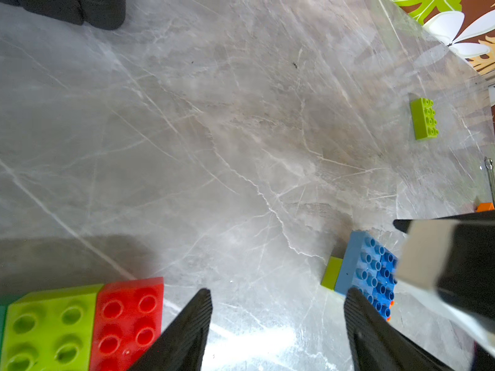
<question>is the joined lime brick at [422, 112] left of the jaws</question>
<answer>No</answer>
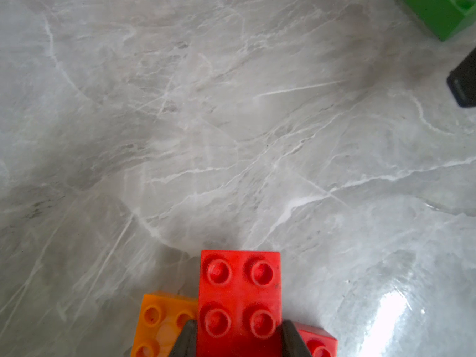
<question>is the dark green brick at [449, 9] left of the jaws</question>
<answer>No</answer>
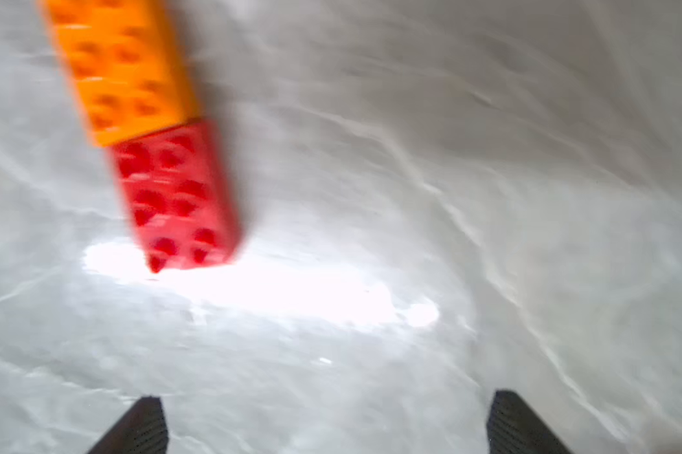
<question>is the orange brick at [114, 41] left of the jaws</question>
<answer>Yes</answer>
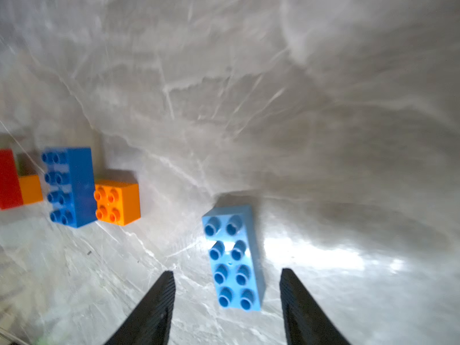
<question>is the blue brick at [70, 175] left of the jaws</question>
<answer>Yes</answer>
